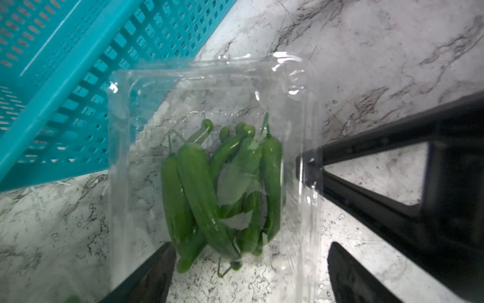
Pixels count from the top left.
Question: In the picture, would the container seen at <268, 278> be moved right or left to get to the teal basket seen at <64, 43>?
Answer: left

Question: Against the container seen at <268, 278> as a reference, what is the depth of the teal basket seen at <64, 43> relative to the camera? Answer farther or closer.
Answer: farther

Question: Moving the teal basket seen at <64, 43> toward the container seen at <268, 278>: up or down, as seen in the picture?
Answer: down

